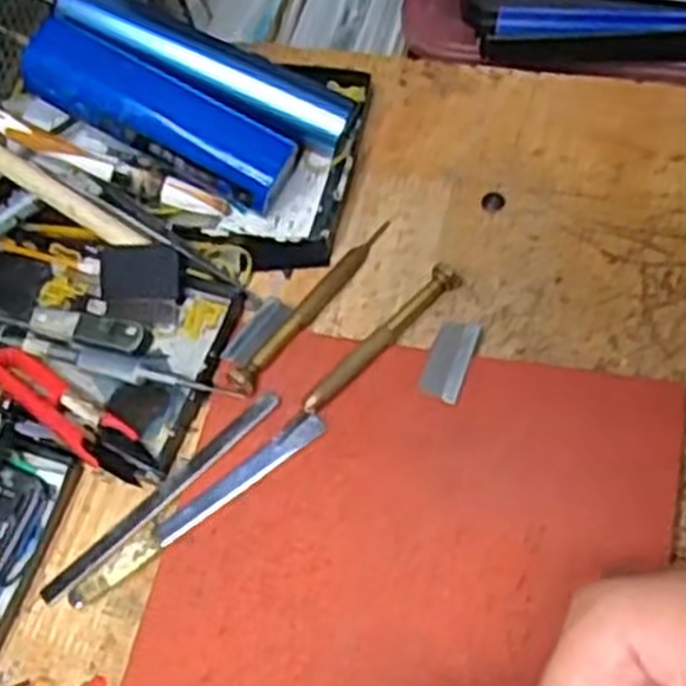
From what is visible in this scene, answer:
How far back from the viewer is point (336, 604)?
1.265 ft

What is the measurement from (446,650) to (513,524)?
56 millimetres

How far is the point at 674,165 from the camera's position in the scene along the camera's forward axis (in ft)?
1.51

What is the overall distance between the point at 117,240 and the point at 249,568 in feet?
0.56

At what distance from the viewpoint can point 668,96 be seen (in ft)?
1.56

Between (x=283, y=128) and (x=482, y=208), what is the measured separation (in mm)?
104

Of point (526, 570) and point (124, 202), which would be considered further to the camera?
point (124, 202)

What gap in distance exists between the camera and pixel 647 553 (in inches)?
14.99

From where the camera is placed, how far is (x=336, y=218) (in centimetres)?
46.3

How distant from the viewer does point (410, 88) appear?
50.8 centimetres

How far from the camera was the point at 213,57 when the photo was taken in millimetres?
472

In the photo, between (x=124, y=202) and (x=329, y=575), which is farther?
(x=124, y=202)

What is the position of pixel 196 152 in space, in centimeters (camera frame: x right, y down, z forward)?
(-6.8, -8.9, 45.8)

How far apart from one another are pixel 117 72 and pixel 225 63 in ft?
0.17

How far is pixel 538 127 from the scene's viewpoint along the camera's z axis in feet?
1.58

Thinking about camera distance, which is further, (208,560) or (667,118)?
(667,118)

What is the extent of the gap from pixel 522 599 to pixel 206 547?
0.13 meters

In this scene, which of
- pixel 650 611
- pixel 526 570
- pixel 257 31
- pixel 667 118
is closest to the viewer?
pixel 650 611

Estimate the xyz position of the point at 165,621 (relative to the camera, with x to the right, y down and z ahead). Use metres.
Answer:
(-0.072, 0.114, 0.391)

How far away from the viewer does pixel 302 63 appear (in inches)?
20.22

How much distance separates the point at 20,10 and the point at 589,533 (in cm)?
38.2

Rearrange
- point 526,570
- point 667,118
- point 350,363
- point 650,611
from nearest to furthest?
point 650,611 → point 526,570 → point 350,363 → point 667,118

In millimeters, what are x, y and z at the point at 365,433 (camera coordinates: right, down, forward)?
(10, 39, 412)
